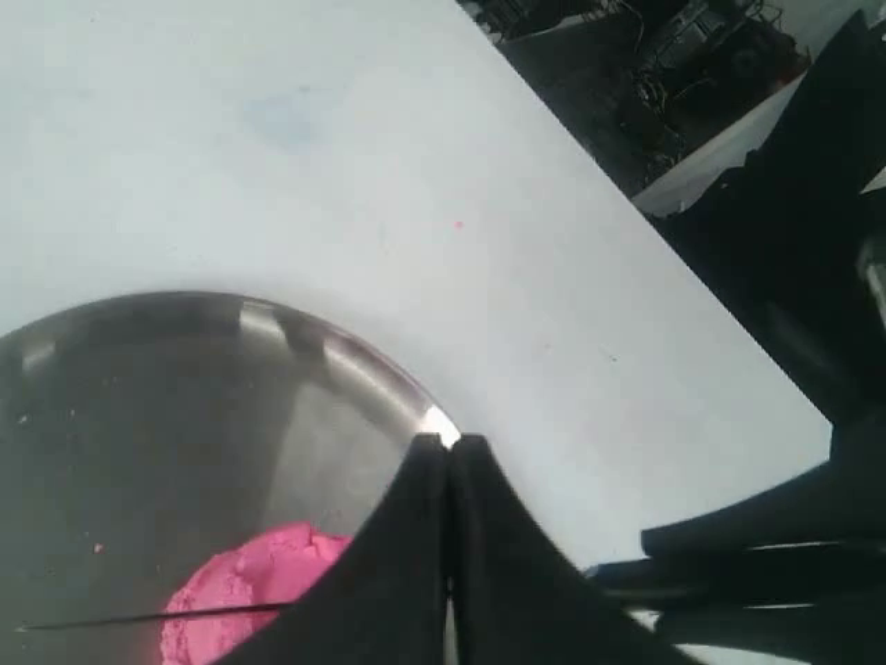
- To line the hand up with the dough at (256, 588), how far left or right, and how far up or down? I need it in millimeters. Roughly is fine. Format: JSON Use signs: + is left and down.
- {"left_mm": 61, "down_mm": 91}
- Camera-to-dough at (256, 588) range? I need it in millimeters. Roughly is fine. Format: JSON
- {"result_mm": 221}
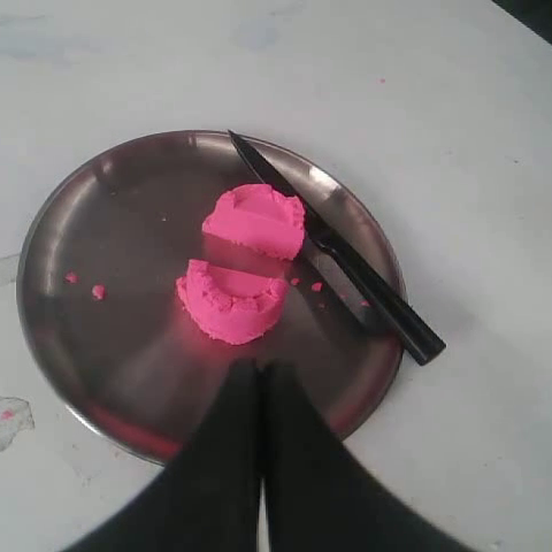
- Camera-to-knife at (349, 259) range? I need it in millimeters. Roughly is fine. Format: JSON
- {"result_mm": 400}
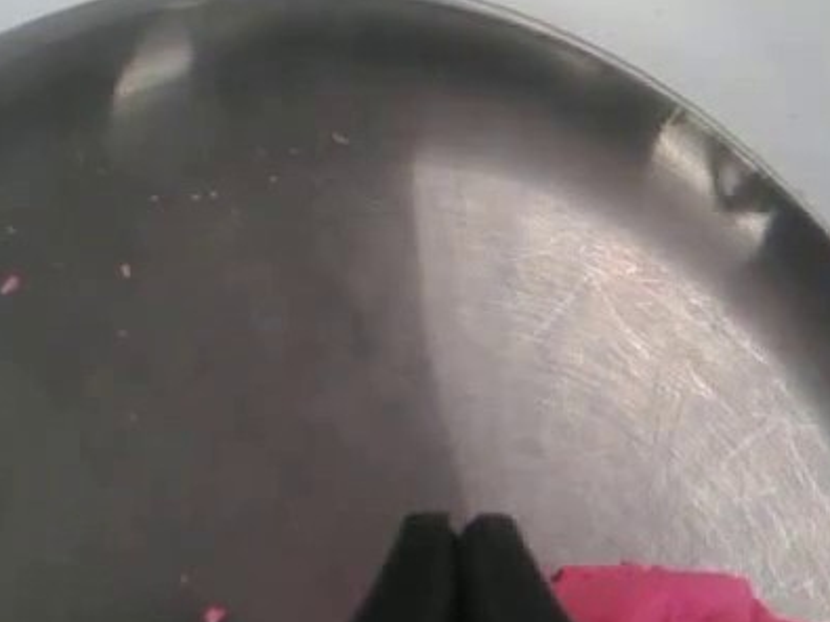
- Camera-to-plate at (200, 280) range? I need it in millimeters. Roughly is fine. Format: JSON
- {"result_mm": 150}
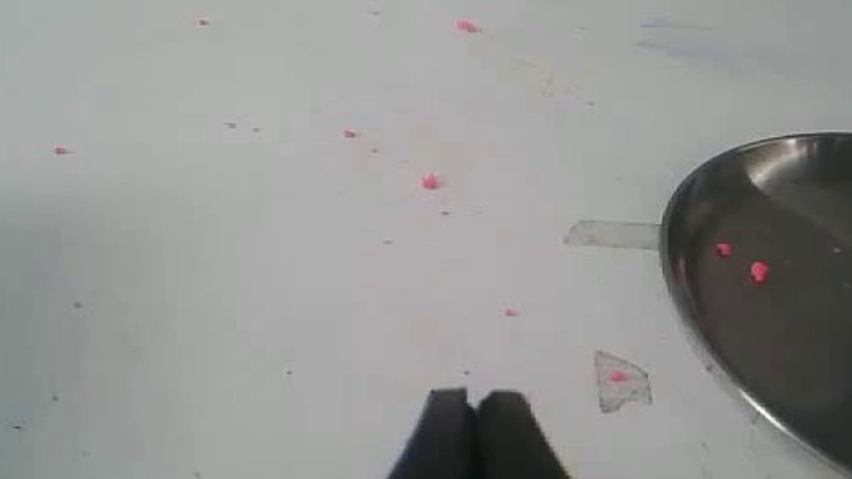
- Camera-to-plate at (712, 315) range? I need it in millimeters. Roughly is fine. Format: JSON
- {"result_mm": 371}
